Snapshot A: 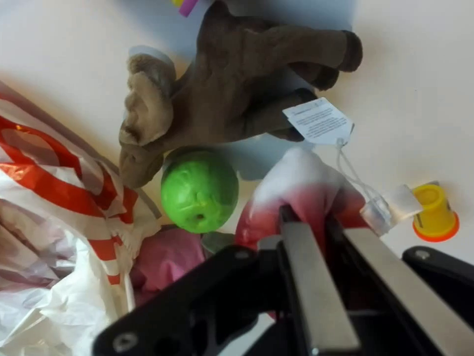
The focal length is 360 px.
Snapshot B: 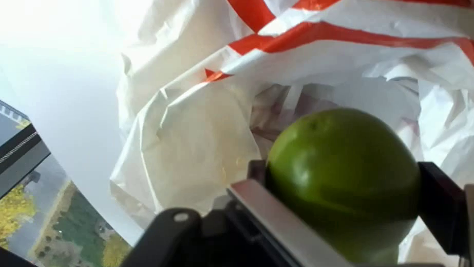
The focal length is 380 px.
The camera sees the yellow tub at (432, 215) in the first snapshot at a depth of 41 centimeters.
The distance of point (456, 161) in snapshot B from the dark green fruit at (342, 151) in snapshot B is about 12 centimeters.
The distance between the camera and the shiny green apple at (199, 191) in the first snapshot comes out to 32 centimeters.
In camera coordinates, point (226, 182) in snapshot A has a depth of 34 centimeters.
